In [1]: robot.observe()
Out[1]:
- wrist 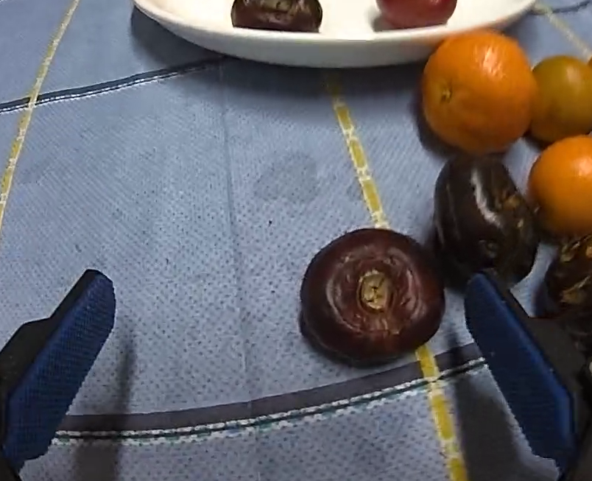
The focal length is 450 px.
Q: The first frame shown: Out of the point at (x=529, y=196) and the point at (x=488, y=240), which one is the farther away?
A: The point at (x=529, y=196)
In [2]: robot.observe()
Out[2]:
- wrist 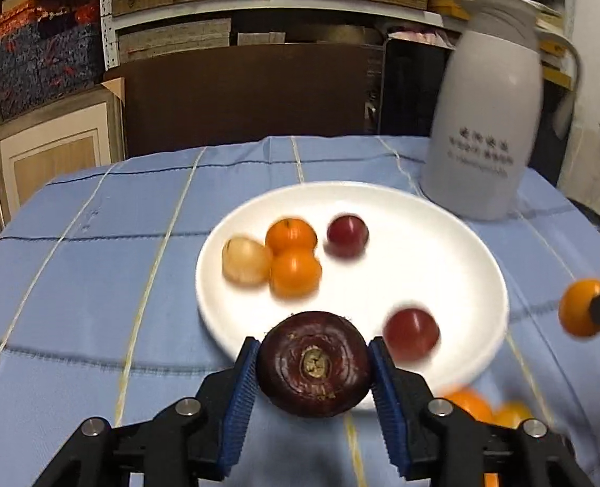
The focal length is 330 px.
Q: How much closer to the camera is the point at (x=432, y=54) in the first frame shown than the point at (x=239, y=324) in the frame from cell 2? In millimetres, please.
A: 72 millimeters
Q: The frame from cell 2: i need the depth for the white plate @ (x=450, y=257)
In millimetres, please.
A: 294 millimeters
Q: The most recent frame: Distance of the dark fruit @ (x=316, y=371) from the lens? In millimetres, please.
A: 103 millimeters
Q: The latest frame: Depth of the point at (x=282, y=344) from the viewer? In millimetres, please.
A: 109 millimeters
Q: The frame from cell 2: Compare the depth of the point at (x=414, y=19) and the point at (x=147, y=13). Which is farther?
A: The point at (x=414, y=19)
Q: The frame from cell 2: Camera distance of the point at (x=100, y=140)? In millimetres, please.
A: 901 millimeters
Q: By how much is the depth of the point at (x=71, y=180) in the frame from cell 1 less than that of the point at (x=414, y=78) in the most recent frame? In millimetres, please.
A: 810 millimeters
